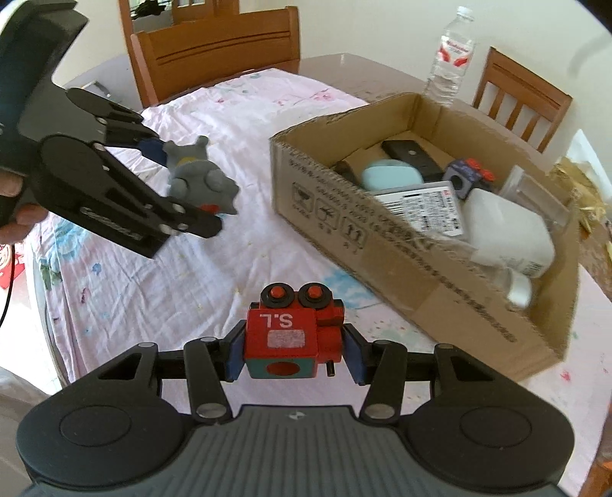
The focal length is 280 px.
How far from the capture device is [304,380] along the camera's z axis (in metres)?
0.18

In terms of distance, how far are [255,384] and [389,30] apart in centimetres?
147.0

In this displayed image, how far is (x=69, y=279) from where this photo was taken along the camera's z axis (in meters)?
0.20

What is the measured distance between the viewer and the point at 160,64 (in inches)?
15.82

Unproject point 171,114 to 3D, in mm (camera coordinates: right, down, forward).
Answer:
(-189, -220, 353)

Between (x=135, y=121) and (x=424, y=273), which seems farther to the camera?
(x=135, y=121)

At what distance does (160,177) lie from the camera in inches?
10.84

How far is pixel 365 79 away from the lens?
0.48 meters

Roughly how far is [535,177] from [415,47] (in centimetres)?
113.9

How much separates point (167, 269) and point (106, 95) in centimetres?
161.5

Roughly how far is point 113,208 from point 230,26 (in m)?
0.59

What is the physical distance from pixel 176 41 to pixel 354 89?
364 millimetres

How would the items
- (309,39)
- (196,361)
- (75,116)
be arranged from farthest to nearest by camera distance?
(309,39), (75,116), (196,361)

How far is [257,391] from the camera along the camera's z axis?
0.17 meters

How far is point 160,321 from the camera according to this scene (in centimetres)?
19.2

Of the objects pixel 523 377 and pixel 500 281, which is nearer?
pixel 523 377

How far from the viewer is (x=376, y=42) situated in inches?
40.88

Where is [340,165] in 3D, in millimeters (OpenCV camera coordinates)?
(40, -92, 256)

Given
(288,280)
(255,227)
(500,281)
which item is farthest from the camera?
(255,227)

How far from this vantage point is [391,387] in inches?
2.59

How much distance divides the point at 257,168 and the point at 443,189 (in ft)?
0.61

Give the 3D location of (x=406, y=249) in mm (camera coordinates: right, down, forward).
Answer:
(64, -7, 160)

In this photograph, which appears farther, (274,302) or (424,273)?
(424,273)
